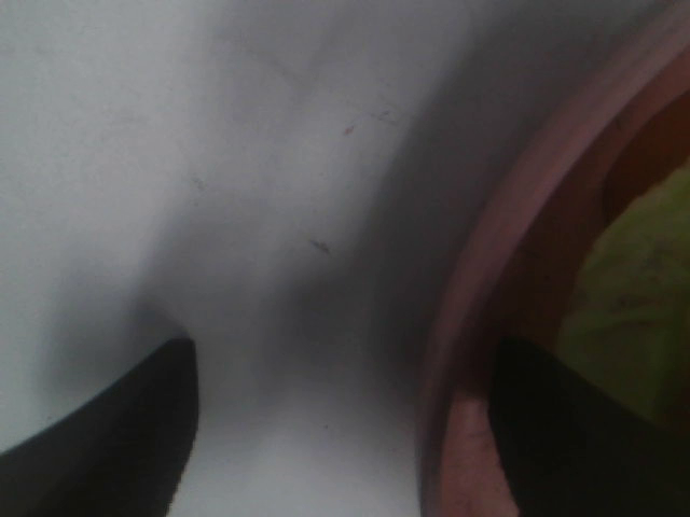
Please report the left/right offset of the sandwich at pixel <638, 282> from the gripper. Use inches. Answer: 2.1 inches to the right
